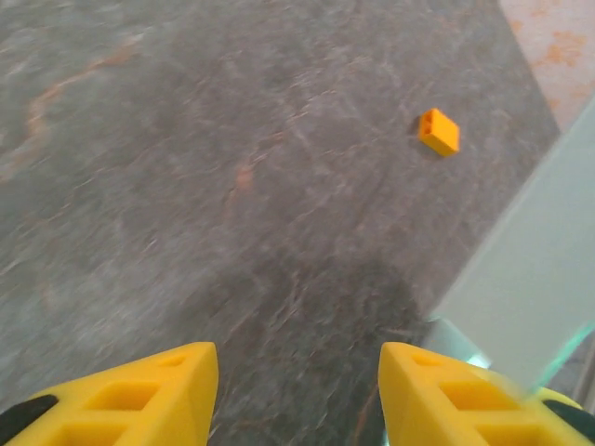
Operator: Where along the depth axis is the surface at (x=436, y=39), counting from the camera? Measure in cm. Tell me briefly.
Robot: The camera sees the surface at (x=436, y=39) at a depth of 42.3 cm.
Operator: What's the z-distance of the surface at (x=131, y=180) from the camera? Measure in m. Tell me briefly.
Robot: In camera coordinates, the surface at (x=131, y=180) has a depth of 0.199 m.
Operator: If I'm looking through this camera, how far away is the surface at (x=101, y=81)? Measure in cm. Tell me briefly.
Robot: The surface at (x=101, y=81) is at a depth of 20.2 cm.
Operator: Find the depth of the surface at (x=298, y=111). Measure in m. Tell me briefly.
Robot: From where the picture was taken, the surface at (x=298, y=111) is about 0.277 m away.
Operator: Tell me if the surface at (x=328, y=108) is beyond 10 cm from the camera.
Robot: yes
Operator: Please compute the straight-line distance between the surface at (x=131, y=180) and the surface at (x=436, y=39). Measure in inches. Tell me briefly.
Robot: A string stretched from the surface at (x=131, y=180) to the surface at (x=436, y=39) would measure 15.4 in.
